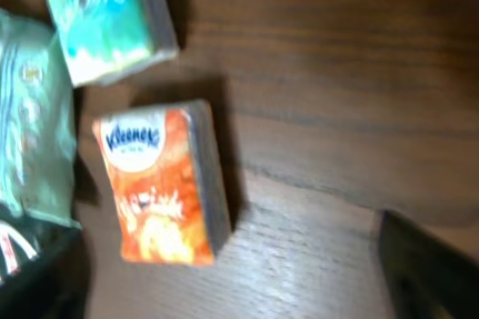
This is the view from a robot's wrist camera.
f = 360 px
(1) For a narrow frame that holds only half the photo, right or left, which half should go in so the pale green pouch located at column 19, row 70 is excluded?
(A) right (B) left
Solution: A
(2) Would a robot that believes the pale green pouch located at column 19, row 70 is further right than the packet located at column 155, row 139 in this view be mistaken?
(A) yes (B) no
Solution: A
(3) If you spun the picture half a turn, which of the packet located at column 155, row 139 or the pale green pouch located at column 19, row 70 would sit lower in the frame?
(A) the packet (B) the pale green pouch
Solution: B
